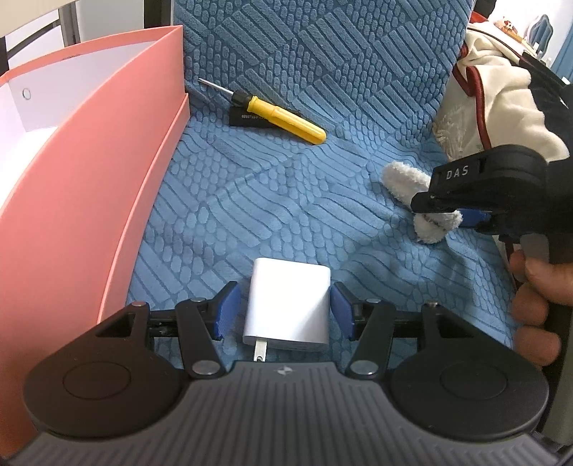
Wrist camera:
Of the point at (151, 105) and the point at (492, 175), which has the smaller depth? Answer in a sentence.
Comparing how far the point at (151, 105) and the point at (492, 175) are from the camera, the nearer is the point at (492, 175).
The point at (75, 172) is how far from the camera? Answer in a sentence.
The camera sees the point at (75, 172) at a depth of 98 millimeters.
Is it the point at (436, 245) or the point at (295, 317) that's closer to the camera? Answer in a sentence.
Between the point at (436, 245) and the point at (295, 317), the one more in the foreground is the point at (295, 317).
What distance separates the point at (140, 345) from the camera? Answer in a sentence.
Relative to the camera, the point at (140, 345) sits at a depth of 66 millimeters.
